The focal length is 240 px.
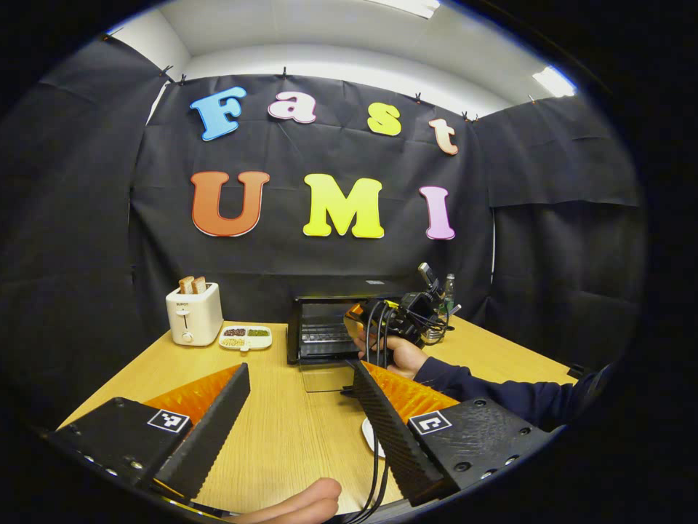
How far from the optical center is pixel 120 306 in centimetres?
46.4

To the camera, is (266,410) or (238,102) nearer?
(266,410)

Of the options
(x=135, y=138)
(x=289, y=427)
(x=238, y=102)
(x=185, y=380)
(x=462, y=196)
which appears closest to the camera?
(x=289, y=427)

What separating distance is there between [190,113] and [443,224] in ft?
4.059

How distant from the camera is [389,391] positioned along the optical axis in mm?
105

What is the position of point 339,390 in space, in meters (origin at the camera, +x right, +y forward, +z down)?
(-0.006, 0.381, 0.277)

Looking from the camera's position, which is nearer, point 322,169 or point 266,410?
point 266,410

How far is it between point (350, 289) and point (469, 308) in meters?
0.815

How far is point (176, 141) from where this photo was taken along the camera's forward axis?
0.598m

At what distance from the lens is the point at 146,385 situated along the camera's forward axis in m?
0.249

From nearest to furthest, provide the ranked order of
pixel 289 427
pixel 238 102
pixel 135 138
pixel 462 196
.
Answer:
pixel 289 427 → pixel 135 138 → pixel 238 102 → pixel 462 196

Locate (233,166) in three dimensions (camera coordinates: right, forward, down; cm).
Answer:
(-42.1, 73.0, -42.1)

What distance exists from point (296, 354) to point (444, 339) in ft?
1.443

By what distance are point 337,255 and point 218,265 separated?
442mm

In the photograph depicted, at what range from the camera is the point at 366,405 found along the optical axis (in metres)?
0.110

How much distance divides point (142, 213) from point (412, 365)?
3.048 feet

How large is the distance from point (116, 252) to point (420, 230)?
3.820ft

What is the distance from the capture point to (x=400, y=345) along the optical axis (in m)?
0.315

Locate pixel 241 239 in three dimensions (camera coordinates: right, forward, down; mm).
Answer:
(-378, 758, -96)

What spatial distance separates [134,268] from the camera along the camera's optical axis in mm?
551

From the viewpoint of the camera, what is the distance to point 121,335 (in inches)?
17.69

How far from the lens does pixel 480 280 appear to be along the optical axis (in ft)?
3.447

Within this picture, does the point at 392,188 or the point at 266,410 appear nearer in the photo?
the point at 266,410
